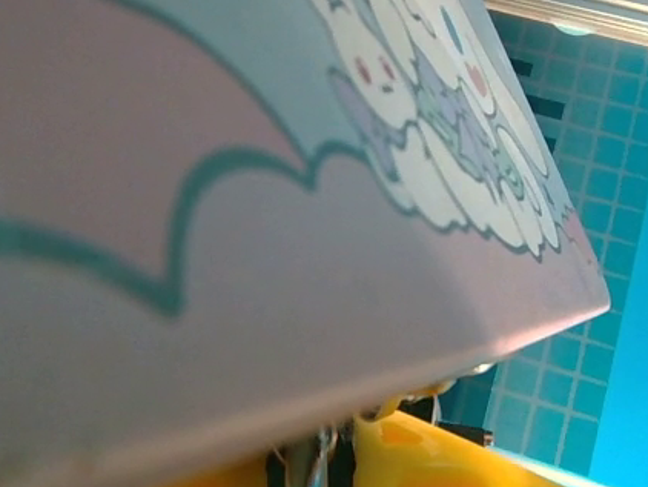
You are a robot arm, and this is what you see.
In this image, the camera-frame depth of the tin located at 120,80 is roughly 5 cm.
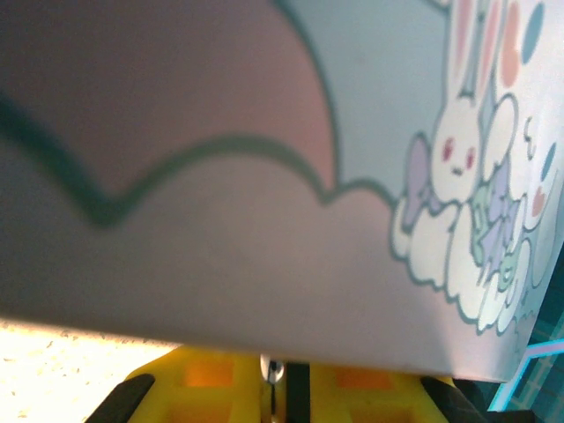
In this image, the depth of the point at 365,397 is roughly 6 cm.
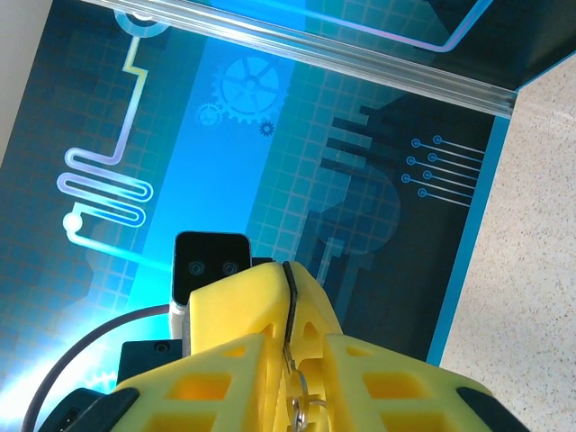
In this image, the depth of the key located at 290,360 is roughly 10 cm.
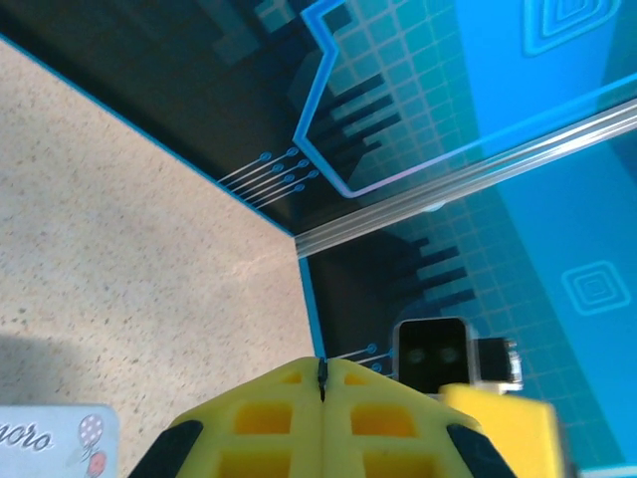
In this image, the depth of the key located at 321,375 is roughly 8 cm.
